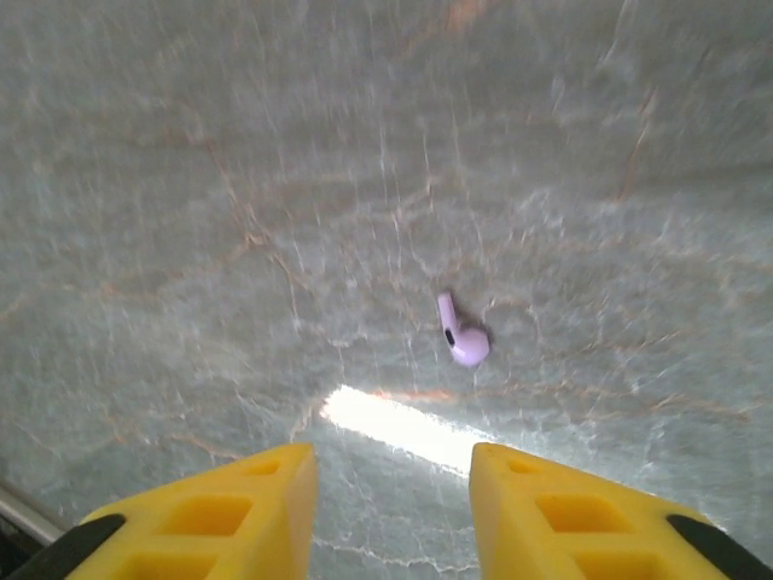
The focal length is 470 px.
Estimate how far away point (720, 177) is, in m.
0.17
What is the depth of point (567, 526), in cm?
7.1
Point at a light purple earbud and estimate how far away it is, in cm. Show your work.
Pixel: (468, 343)
Endpoints: (440, 313), (483, 360)
Size in the image = sqrt((483 - 440)^2 + (360 - 313)^2) = 64 px
Real size ≈ 2.8 cm
Depth = focal length * real size / size in the image = 470 * 2.8 / 64 = 20.6 cm
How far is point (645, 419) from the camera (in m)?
0.18
